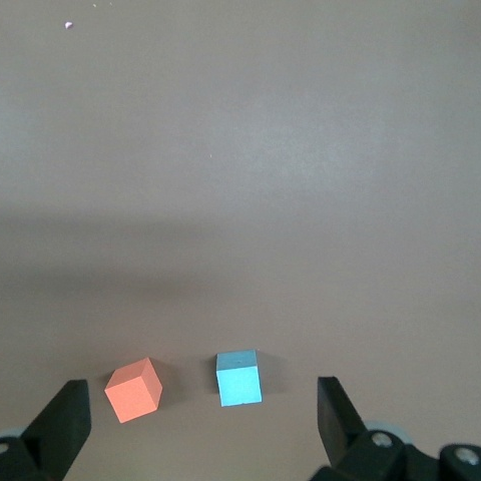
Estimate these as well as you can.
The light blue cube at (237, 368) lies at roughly 57 cm from the camera.
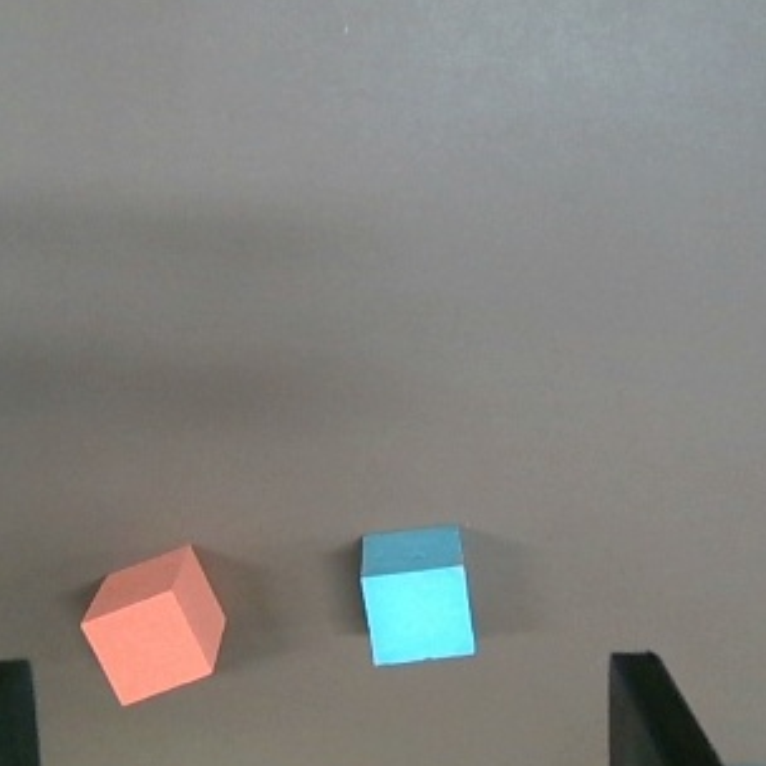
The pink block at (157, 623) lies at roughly 57 cm from the camera.
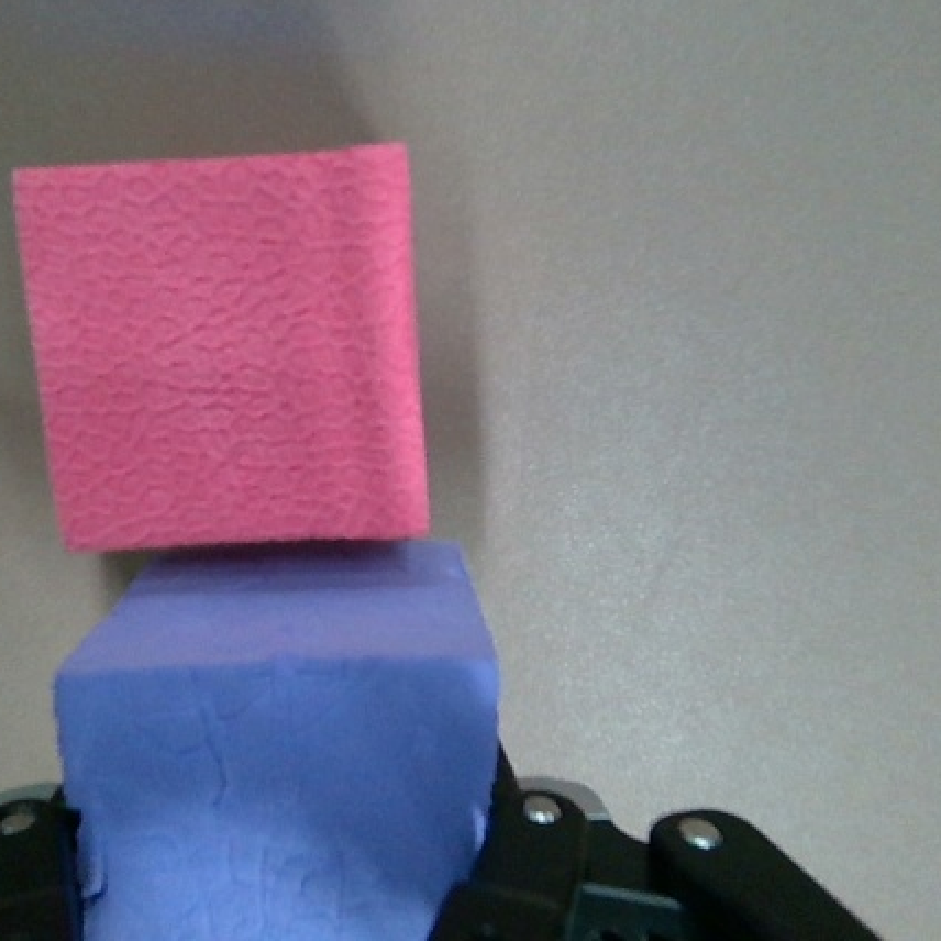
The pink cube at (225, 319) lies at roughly 13 cm from the camera.
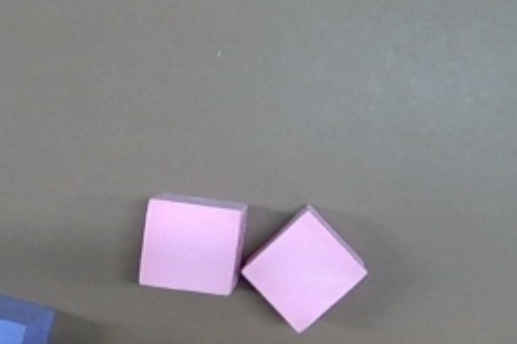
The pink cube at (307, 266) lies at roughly 51 cm from the camera.
